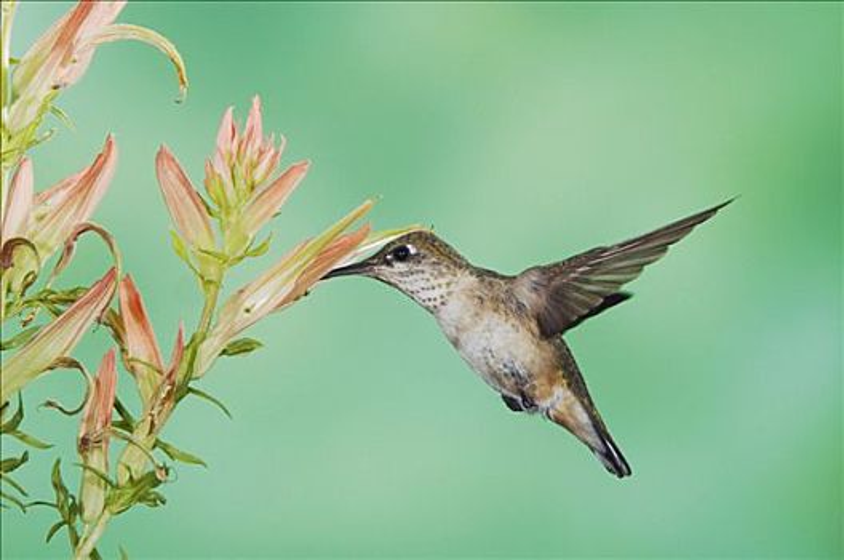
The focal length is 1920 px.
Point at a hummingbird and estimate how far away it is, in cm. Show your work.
Position in the image: (523, 319)
Edge pixels: (331, 271), (613, 306)
Apparent size = sqrt((613 - 331)^2 + (306 - 271)^2) = 284 px
Actual size ≈ 7.6 cm
Distance = focal length * actual size / apparent size = 1920 * 7.6 / 284 = 51.4 cm
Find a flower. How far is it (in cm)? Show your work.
Position in the image: (282, 284)
Edge pixels: (194, 373), (373, 204)
Apparent size = sqrt((373 - 194)^2 + (373 - 204)^2) = 246 px
Actual size ≈ 4.8 cm
Distance = focal length * actual size / apparent size = 1920 * 4.8 / 246 = 37.5 cm
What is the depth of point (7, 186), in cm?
35.7
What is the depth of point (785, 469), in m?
0.624
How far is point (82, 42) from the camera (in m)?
0.360
